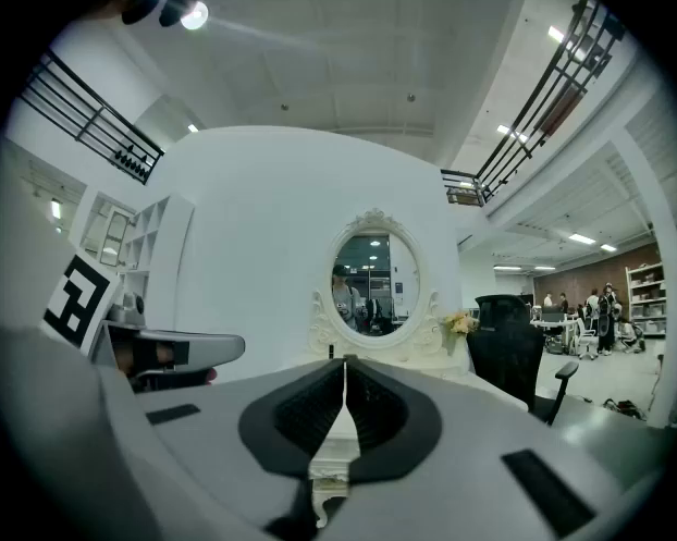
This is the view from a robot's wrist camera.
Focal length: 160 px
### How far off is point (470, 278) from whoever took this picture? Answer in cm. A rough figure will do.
331cm.

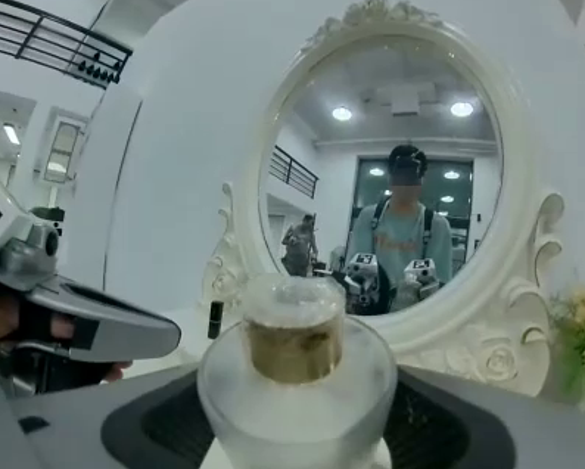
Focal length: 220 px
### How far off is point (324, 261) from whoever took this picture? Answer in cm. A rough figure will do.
41cm.

